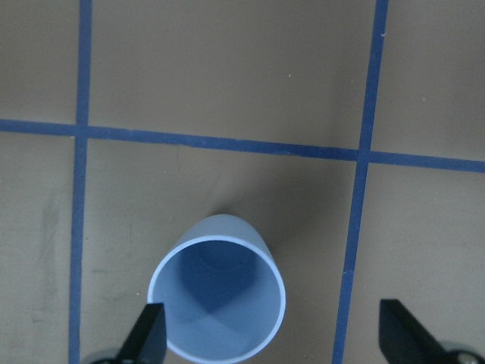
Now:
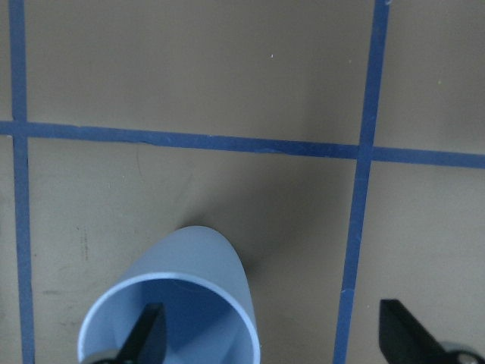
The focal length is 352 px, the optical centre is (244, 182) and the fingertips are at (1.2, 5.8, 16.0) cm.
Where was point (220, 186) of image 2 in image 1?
[244, 182]
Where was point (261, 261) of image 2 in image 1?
[275, 245]
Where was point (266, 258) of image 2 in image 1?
[280, 243]
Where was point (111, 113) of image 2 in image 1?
[158, 119]
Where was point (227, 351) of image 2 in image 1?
[250, 317]
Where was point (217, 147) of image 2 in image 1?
[243, 149]
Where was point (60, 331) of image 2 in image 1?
[103, 305]
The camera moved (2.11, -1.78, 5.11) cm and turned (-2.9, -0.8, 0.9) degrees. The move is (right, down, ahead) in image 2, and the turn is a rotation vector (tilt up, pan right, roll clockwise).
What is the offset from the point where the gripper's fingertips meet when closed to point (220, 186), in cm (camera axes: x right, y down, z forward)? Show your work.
Same point in image 1: (244, 182)
Lens distortion: small
Without the rotation = (244, 182) rotated by (2.9, 0.8, -0.9) degrees = (249, 164)
Disparity in x = 249 - 220 = 29 px
Pixels from centre = 249 - 244 = 5 px
Depth = (focal length · move right - pixels from centre · move ahead) / disparity = (352 · 2.11 - 5 · 5.11) / 29 = (742.72 - 25.55) / 29 = 717.17 / 29 = 24.7 cm
Right of the camera = (x - centre x) · depth / focal length = (220 - 244) · 24.7 / 352 = -1.7 cm
Down from the camera = (y - centre y) · depth / focal length = (186 - 182) · 24.7 / 352 = 0.3 cm
From the fingertips = (right, down, depth) - fingertips = (-1.7, 0.3, 24.7) - (1.2, 5.8, 16.0) = (-2.9, -5.5, 8.7) cm
Between the fingers? no
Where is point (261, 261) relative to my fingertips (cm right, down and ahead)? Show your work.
Same point in image 1: (275, 245)
Lens distortion: small
Without the rotation = (275, 245) rotated by (2.9, 0.8, -0.9) degrees = (281, 226)
Disparity in y = 226 - 261 = -35 px
Pixels from centre = 226 - 182 = 44 px
Depth = (focal length · move down - pixels from centre · move ahead) / disparity = (352 · (-1.78) - 44 · 5.11) / (-35) = (-626.56 - 224.84) / (-35) = -851.4 / (-35) = 24.3 cm
Right of the camera = (x - centre x) · depth / focal length = (261 - 244) · 24.3 / 352 = 1.2 cm
Down from the camera = (y - centre y) · depth / focal length = (261 - 182) · 24.3 / 352 = 5.5 cm
From the fingertips = (right, down, depth) - fingertips = (1.2, 5.5, 24.3) - (1.2, 5.8, 16.0) = (0.0, -0.3, 8.3) cm
Between the fingers? no
